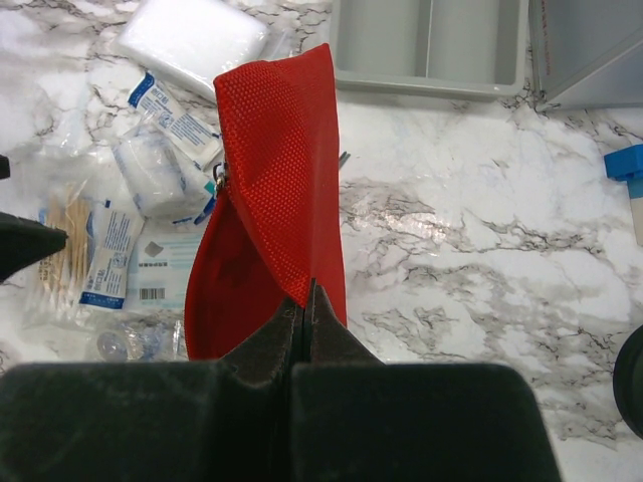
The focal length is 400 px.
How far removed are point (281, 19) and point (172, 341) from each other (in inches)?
10.71

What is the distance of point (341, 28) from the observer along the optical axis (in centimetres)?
31.5

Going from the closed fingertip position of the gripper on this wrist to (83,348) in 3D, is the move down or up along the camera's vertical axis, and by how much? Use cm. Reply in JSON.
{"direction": "down", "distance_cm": 6.3}

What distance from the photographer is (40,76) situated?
1.019 feet

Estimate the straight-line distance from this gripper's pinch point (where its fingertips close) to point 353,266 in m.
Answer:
0.166

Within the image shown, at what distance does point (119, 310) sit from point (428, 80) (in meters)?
0.292

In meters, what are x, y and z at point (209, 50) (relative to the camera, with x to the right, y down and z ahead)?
(-0.085, -0.143, 0.291)

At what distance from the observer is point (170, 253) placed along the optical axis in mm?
308

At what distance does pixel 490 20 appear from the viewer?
320mm

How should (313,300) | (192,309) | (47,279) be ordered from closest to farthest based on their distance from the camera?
(313,300) < (192,309) < (47,279)

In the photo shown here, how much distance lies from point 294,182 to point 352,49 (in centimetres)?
24.6

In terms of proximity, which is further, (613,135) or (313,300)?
(613,135)

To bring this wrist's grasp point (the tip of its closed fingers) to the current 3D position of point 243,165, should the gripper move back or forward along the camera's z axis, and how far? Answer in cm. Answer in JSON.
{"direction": "back", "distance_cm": 4.6}

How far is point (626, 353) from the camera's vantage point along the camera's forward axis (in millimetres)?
311

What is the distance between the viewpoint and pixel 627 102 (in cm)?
30.9

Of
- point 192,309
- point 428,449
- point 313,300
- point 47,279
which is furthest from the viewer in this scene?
point 47,279

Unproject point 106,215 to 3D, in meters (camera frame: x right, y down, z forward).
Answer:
(-0.171, -0.022, 0.309)

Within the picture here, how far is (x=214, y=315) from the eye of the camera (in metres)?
0.170

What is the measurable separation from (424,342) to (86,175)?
0.980 feet

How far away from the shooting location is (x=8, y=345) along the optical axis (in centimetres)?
30.5

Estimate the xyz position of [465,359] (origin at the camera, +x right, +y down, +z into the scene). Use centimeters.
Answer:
(11.3, 9.3, 31.3)

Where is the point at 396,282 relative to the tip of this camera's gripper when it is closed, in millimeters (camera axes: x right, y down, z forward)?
(63, 12, 164)

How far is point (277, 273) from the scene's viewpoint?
0.112m

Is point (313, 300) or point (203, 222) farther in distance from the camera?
point (203, 222)

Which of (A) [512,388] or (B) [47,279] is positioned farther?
(B) [47,279]

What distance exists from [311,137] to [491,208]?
0.785 ft

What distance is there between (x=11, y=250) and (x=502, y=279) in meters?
0.322
